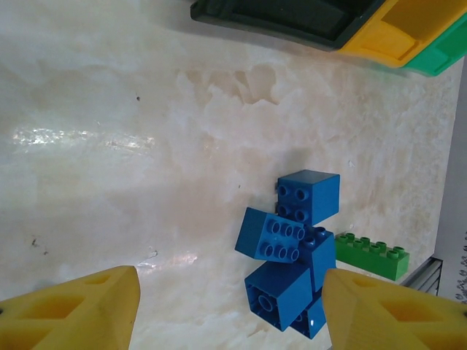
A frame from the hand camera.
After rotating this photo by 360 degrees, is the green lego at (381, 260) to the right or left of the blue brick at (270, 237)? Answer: Right
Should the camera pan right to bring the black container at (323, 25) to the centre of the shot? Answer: Yes
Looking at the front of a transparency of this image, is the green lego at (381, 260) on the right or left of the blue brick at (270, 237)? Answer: Right
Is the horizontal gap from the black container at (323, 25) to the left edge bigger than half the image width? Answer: Yes
